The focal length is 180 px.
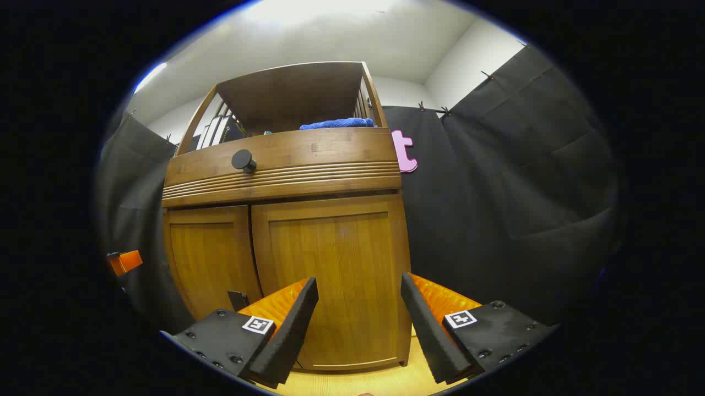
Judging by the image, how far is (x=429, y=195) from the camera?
920 millimetres

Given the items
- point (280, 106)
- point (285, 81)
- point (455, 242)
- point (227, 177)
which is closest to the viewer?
point (227, 177)

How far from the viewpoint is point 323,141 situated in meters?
0.315

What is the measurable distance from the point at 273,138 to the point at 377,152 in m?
0.210

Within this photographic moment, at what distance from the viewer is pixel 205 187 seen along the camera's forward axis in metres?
0.268

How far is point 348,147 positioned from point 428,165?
803mm

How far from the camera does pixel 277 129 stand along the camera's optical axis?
781 millimetres

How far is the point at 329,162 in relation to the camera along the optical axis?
12.10 inches

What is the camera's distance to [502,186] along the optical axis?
25.31 inches

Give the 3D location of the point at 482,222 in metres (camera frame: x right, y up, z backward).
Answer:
(0.668, -0.118, -0.730)

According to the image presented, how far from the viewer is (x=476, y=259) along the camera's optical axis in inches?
28.74

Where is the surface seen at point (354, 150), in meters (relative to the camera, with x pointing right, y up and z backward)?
(0.002, 0.109, -0.318)

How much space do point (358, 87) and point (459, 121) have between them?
68.9 centimetres

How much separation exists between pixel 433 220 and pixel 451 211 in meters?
0.134

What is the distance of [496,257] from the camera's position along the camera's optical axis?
65.0 cm

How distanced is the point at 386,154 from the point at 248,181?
0.266 m

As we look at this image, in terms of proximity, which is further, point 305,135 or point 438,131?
point 438,131

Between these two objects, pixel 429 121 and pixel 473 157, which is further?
pixel 429 121

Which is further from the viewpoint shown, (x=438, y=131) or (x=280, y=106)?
(x=438, y=131)

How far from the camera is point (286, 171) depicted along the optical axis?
29.5cm

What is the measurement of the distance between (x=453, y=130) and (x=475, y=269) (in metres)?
0.938

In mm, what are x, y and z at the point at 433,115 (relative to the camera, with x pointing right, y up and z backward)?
(553, 679, -992)

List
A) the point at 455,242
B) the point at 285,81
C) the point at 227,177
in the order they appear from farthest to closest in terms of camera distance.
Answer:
the point at 455,242, the point at 285,81, the point at 227,177
